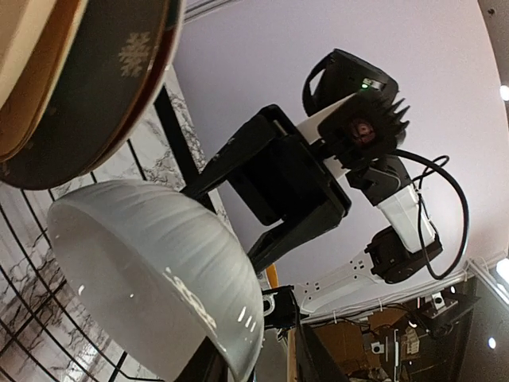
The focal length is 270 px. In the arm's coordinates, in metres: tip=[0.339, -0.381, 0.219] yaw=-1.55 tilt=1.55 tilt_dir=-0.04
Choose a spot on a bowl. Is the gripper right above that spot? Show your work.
Bowl: pixel (156, 268)
Going straight down, the gripper lands at: (262, 336)
Error right in the image ≈ -0.049 m
Error up in the image ≈ -0.007 m (measured parallel to the ground, though from here the point appears above the landing spot)
Image right, in the arm's axes = (cos(yaw), sin(yaw)) = (cos(-1.55), sin(-1.55)) = (0.021, -1.000)
Image up, in the arm's axes = (-sin(yaw), cos(yaw)) = (1.000, 0.021)
Move = error right * image right + error up * image up = -0.049 * (0.021, -1.000) + (-0.007) * (1.000, 0.021) = (-0.008, 0.049) m
Target = tip + move = (0.339, -0.381) + (-0.008, 0.049) = (0.331, -0.332) m
Distance to move = sqrt((-0.008)^2 + 0.049^2) = 0.050 m
Lined up (within 0.02 m)? 0.050 >= 0.02, so no
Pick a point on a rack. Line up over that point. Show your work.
Rack: pixel (57, 306)
Going straight down, the gripper lands at: (262, 336)
Error right in the image ≈ 0.011 m (measured parallel to the ground, though from here the point appears left of the landing spot)
Error up in the image ≈ 0.058 m
Image right, in the arm's axes = (cos(yaw), sin(yaw)) = (cos(-1.55), sin(-1.55)) = (0.021, -1.000)
Image up, in the arm's axes = (-sin(yaw), cos(yaw)) = (1.000, 0.021)
Move = error right * image right + error up * image up = 0.011 * (0.021, -1.000) + 0.058 * (1.000, 0.021) = (0.058, -0.010) m
Target = tip + move = (0.339, -0.381) + (0.058, -0.010) = (0.397, -0.391) m
Distance to move = sqrt(0.058^2 + (-0.010)^2) = 0.059 m
Lined up before the move (within 0.02 m)? 0.059 >= 0.02, so no
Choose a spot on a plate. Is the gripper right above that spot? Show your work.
Plate: pixel (56, 43)
Going straight down, the gripper lands at: (262, 336)
Error right in the image ≈ -0.131 m
Error up in the image ≈ 0.033 m
Image right, in the arm's axes = (cos(yaw), sin(yaw)) = (cos(-1.55), sin(-1.55)) = (0.021, -1.000)
Image up, in the arm's axes = (-sin(yaw), cos(yaw)) = (1.000, 0.021)
Move = error right * image right + error up * image up = -0.131 * (0.021, -1.000) + 0.033 * (1.000, 0.021) = (0.030, 0.132) m
Target = tip + move = (0.339, -0.381) + (0.030, 0.132) = (0.369, -0.249) m
Distance to move = sqrt(0.030^2 + 0.132^2) = 0.135 m
Lined up (within 0.02 m)? 0.135 >= 0.02, so no
